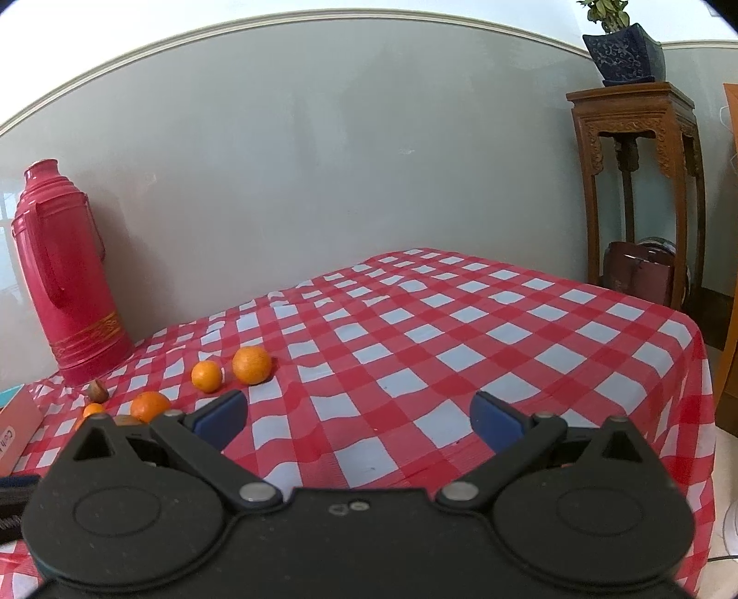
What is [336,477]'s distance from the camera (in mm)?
186

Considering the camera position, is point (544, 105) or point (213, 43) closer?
point (213, 43)

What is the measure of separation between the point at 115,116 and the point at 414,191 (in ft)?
2.054

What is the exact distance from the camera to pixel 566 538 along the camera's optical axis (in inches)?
1.53

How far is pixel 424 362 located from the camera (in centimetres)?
28.8

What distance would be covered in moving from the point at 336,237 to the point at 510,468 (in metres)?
0.617

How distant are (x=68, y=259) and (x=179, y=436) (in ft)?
1.624

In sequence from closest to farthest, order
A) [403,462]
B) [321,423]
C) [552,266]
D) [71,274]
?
[403,462]
[321,423]
[71,274]
[552,266]

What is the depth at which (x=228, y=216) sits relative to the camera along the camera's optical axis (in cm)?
56.9

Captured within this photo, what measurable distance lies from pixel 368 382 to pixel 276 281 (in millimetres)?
403

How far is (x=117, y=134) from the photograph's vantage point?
448 millimetres

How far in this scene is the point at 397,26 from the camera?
0.563m

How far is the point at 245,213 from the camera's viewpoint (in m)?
0.578

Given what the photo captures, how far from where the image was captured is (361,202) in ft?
2.120

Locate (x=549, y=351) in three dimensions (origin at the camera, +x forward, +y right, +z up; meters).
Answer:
(0.248, 0.154, -0.032)

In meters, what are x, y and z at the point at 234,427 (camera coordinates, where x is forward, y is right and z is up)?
(0.114, -0.046, -0.042)

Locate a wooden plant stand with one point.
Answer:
[680, 184]

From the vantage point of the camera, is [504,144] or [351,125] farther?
[504,144]
